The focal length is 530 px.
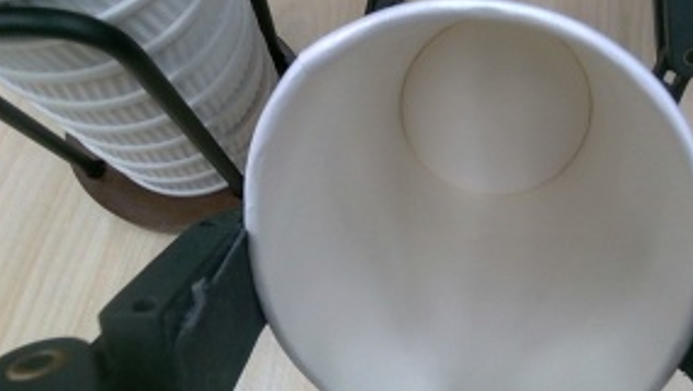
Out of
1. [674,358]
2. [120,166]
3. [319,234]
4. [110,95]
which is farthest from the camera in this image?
[120,166]

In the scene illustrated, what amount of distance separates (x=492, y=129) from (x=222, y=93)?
0.089 m

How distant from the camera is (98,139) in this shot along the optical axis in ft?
0.598

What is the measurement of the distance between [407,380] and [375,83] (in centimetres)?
6.1

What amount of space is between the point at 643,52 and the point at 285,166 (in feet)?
0.774

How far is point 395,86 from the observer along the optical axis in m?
0.138

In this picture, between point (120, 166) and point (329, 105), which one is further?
point (120, 166)

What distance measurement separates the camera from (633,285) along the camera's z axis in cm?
8.7

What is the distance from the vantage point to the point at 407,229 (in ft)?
0.429

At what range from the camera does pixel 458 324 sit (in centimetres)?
10.8

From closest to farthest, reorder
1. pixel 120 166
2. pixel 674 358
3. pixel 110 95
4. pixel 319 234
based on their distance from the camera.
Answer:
pixel 674 358
pixel 319 234
pixel 110 95
pixel 120 166

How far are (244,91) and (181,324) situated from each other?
0.133m

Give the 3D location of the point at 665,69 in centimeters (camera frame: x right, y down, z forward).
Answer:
(8.0, -3.2, 12.5)

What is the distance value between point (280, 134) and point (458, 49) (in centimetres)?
8.1

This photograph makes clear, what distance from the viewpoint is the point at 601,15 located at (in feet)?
0.852

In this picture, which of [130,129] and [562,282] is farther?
[130,129]

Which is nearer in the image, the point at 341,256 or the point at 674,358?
the point at 674,358

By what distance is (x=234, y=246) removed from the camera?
0.278 feet

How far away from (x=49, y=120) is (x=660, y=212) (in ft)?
0.851

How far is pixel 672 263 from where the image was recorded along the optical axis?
79 mm

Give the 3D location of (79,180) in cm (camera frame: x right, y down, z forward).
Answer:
(-11.2, -0.6, 23.6)

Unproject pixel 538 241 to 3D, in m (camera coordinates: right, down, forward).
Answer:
(0.048, 0.011, 0.126)

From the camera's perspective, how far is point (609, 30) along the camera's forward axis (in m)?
0.256
